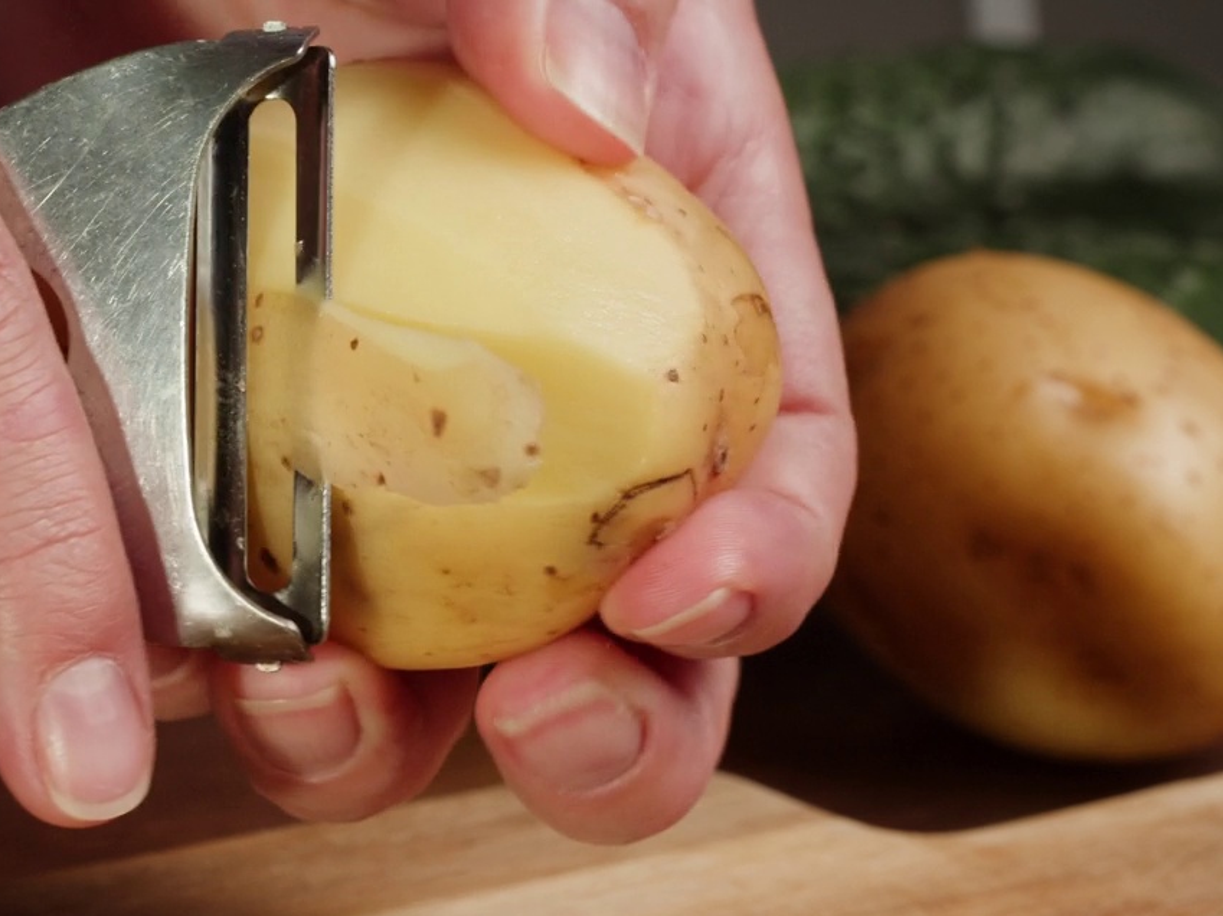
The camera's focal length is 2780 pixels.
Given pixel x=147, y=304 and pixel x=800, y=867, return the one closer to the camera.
Pixel x=147, y=304 sits closer.
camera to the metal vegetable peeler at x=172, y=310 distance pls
Estimated at 23.1 cm.
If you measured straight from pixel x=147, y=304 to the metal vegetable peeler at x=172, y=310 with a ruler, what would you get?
My estimate is 0.2 cm.
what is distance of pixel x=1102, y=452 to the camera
The depth is 33.0 cm.
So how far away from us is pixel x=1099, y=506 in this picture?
Roughly 32.8 cm from the viewpoint.
